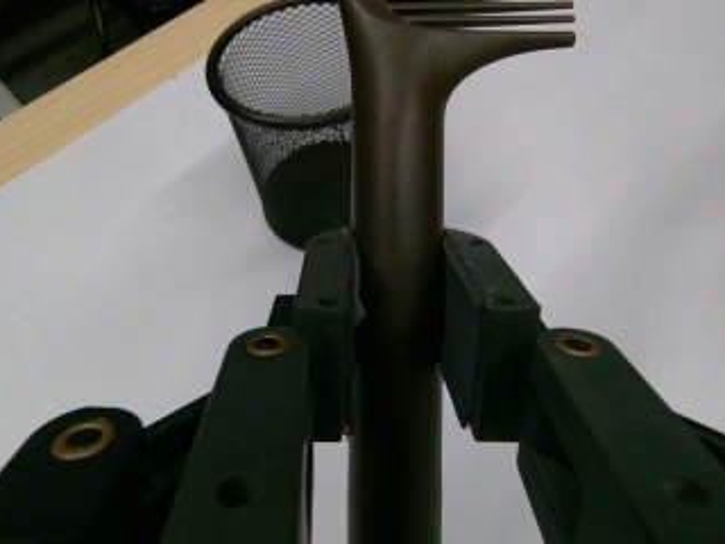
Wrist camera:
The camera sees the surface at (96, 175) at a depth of 13 in.
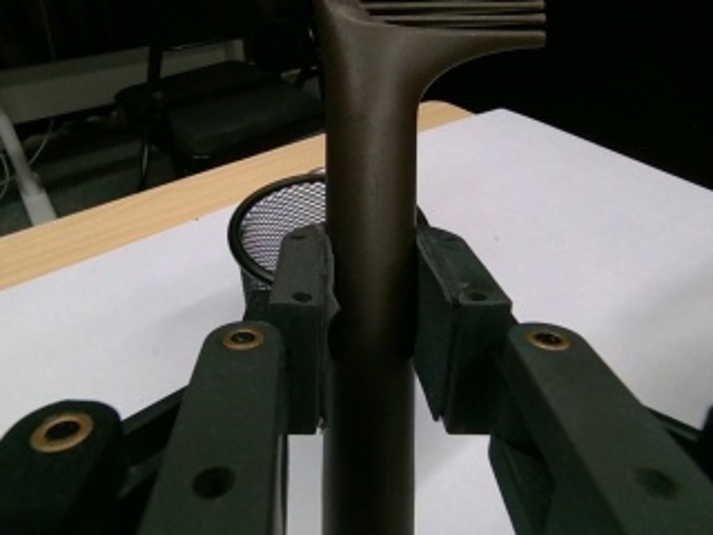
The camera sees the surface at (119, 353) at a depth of 11 in.
